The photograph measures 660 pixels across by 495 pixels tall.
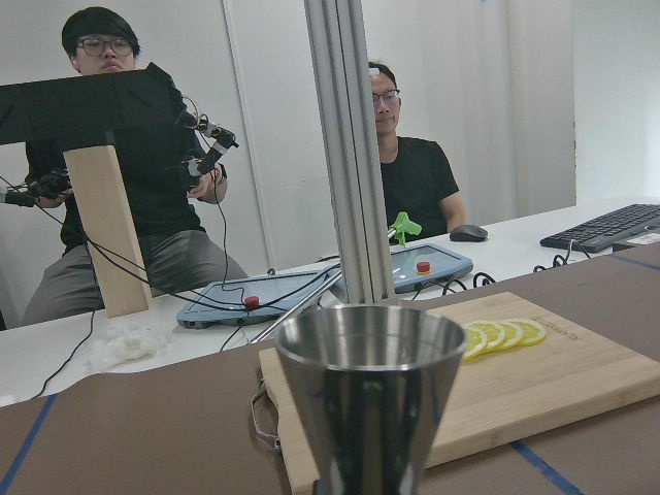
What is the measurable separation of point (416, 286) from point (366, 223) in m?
0.439

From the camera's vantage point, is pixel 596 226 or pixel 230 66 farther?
pixel 230 66

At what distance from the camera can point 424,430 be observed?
119 millimetres

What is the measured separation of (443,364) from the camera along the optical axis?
114 millimetres

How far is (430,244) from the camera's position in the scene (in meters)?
1.226

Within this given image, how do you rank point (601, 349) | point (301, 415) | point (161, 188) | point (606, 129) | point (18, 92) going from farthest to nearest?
point (606, 129) → point (161, 188) → point (18, 92) → point (601, 349) → point (301, 415)

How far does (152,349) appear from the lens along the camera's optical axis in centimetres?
89.9

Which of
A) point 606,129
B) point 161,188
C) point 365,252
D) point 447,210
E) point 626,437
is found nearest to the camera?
point 626,437

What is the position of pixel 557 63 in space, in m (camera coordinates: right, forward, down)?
(1.029, 2.172, -0.848)

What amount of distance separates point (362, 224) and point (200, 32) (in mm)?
2056

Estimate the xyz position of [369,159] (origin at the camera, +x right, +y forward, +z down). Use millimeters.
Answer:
(48, 588, -111)

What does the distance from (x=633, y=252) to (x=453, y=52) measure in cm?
222.9

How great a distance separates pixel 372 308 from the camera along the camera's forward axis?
154mm

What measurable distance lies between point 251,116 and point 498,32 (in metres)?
1.320

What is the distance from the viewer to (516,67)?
238.4cm

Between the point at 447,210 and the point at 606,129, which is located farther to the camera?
the point at 606,129

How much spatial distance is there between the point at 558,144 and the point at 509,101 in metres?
0.369

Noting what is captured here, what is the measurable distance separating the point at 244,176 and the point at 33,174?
1.075 meters

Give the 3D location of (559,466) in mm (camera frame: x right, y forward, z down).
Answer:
(162, 337, 153)

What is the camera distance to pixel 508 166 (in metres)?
2.589

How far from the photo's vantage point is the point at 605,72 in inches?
85.18

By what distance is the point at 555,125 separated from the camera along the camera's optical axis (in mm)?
2264

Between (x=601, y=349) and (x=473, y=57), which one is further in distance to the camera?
(x=473, y=57)
